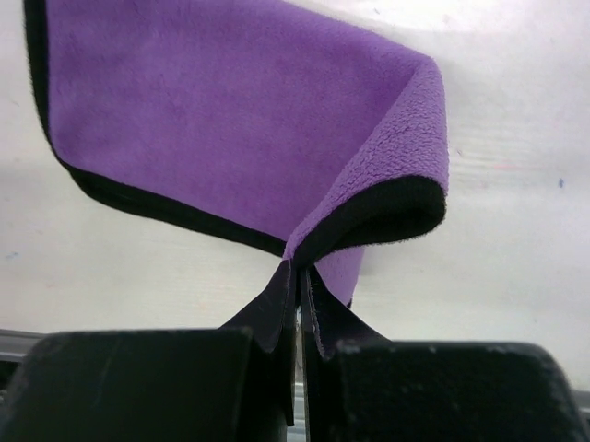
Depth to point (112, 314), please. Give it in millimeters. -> 302 millimeters.
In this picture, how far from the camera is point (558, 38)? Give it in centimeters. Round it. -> 18 centimeters.
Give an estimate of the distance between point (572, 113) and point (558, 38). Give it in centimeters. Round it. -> 4 centimeters.
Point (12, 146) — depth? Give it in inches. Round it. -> 10 inches.
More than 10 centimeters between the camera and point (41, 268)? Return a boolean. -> True
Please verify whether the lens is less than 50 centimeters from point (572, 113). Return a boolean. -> True
